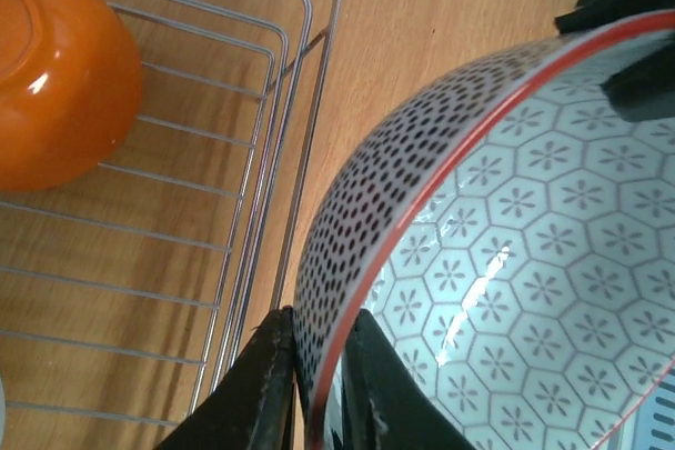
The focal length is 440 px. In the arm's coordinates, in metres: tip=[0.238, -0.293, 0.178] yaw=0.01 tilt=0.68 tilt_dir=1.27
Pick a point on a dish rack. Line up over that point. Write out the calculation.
Dish rack: at (111, 299)
Spot straight below the gripper: (319, 334)
Offset right in the picture ≈ -0.078 m
Offset up in the picture ≈ -0.004 m
Picture right, in the arm's axes = (cos(yaw), sin(yaw)) = (cos(0.01), sin(0.01)) = (1.000, 0.010)
Picture up, in the arm's axes = (-sin(yaw), cos(yaw)) = (-0.010, 1.000)
Move = offset right × picture right + offset up × picture up = -0.078 × (1.000, 0.010) + (-0.004) × (-0.010, 1.000) = (-0.078, -0.005) m
Goal = tip + move = (0.238, -0.293) + (-0.078, -0.005) = (0.160, -0.298) m
Distance to move = √((-0.078)² + (-0.005)²) = 0.078 m
Lined up before the move (within 0.02 m)? 0.078 ≥ 0.02, so no
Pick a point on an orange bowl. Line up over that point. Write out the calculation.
Orange bowl: at (54, 66)
Spot straight below the gripper: (319, 334)
Offset right in the picture ≈ -0.093 m
Offset up in the picture ≈ 0.097 m
Picture right, in the arm's axes = (cos(yaw), sin(yaw)) = (cos(0.01), sin(0.01)) = (1.000, 0.010)
Picture up, in the arm's axes = (-sin(yaw), cos(yaw)) = (-0.010, 1.000)
Move = offset right × picture right + offset up × picture up = -0.093 × (1.000, 0.010) + 0.097 × (-0.010, 1.000) = (-0.094, 0.096) m
Goal = tip + move = (0.238, -0.293) + (-0.094, 0.096) = (0.144, -0.197) m
Distance to move = √((-0.094)² + 0.096²) = 0.134 m
Lined up before the move (within 0.02 m)? 0.134 ≥ 0.02, so no
